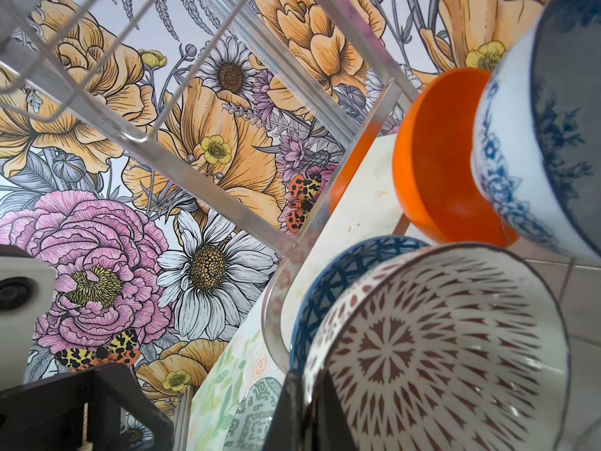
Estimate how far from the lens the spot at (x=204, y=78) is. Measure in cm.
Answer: ~54.3 cm
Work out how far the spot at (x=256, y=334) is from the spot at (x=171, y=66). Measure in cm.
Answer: ~52.6 cm
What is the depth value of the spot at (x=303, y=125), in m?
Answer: ~0.621 m
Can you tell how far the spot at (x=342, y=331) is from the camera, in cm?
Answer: ~7.6 cm
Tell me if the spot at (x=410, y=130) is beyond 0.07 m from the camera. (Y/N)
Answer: Y
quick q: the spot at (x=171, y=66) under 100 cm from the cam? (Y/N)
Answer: Y
